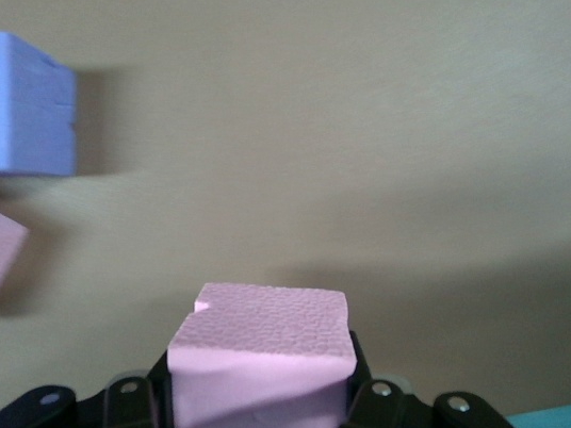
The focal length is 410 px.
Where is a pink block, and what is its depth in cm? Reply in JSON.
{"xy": [262, 358], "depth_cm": 12.8}
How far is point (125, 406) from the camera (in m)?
0.10
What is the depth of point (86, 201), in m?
0.24
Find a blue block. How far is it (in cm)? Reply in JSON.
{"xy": [11, 94], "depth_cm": 17.9}
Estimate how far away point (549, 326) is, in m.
0.25
